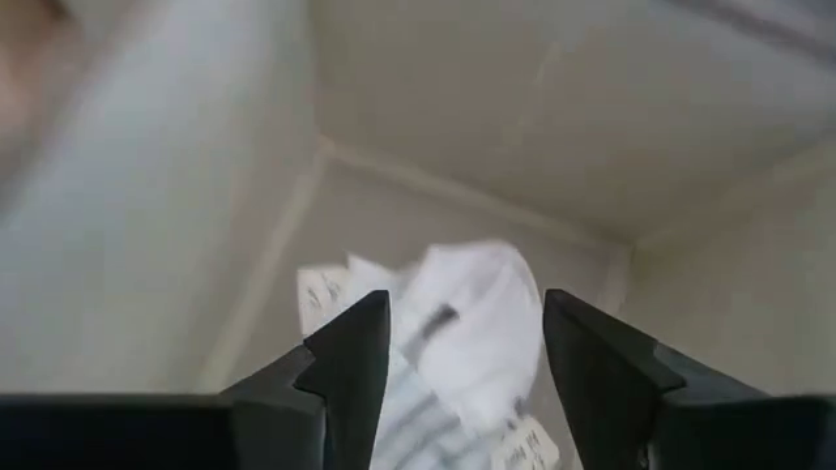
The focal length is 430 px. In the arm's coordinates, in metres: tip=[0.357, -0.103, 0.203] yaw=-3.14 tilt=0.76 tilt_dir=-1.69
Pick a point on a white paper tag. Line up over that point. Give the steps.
White paper tag: at (320, 280)
Where the gripper would land: (407, 370)
Error right in the image ≈ -0.064 m
Error up in the image ≈ 0.064 m
Image right, in the arm's axes = (cos(yaw), sin(yaw)) = (cos(-3.14), sin(-3.14)) = (-1.000, -0.002)
Image up, in the arm's axes = (-sin(yaw), cos(yaw)) = (0.002, -1.000)
Move = error right × image right + error up × image up = -0.064 × (-1.000, -0.002) + 0.064 × (0.002, -1.000) = (0.064, -0.064) m
Goal = tip + move = (0.357, -0.103) + (0.064, -0.064) = (0.421, -0.167) m
Distance to move = √(0.064² + (-0.064)²) = 0.091 m
Already lined up (within 0.02 m)? 0.091 ≥ 0.02, so no
